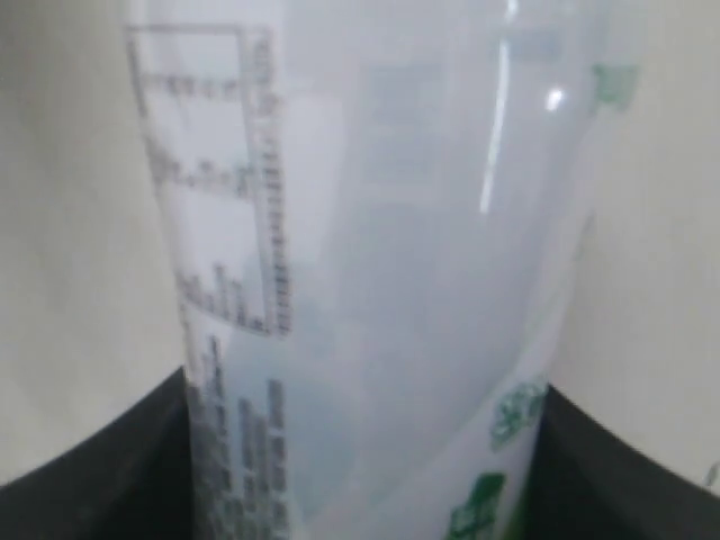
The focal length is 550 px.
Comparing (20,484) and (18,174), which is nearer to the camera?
(20,484)

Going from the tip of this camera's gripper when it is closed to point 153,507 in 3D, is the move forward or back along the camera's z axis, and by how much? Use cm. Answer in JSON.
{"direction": "back", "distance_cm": 4.2}

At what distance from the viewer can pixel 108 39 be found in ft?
0.432

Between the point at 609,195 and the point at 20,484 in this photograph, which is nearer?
the point at 20,484

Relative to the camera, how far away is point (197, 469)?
0.098 m

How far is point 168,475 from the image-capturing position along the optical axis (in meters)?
0.084

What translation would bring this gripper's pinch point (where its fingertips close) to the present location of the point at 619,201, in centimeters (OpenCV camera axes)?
(5.9, -4.2, 1.0)

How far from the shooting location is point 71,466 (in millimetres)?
73

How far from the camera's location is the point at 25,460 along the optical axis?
183mm

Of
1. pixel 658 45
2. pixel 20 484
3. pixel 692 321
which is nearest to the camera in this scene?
pixel 20 484

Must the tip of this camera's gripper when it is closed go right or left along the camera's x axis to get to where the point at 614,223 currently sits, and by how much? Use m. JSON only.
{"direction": "right", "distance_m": 0.059}

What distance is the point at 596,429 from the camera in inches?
3.49

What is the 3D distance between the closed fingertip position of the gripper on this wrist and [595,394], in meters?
0.068

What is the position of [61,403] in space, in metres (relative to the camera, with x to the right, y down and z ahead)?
(-0.092, 0.049, 0.173)

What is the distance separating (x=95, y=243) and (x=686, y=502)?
14.3cm

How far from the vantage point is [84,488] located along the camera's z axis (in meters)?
0.067

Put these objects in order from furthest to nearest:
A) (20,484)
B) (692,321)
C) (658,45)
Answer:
(692,321) > (658,45) > (20,484)

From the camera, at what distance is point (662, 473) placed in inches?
2.97

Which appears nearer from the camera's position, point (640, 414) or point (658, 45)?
point (658, 45)

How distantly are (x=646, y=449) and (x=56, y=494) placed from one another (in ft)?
0.473

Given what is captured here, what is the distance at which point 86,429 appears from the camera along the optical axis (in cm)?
17.5

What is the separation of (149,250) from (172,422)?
0.245ft

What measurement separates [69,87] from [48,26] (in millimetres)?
14

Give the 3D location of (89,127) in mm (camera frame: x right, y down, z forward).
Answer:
(-67, -29, 140)

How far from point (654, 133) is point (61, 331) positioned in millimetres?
165

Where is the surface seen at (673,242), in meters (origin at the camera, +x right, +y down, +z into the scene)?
(0.074, -0.001, 0.131)

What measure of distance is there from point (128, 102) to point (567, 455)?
0.122 meters
